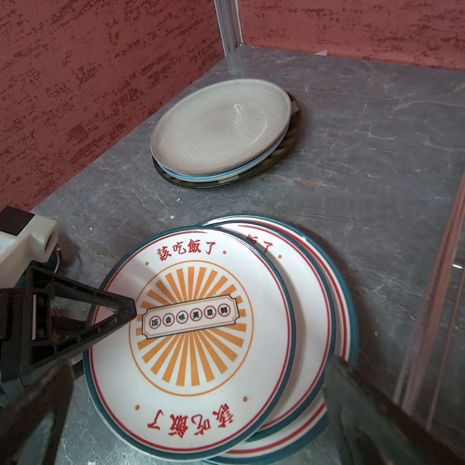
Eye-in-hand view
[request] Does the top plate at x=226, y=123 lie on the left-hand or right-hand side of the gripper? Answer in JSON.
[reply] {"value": "right"}
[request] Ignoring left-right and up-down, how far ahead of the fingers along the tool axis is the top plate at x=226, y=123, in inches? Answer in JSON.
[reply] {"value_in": 14.1}
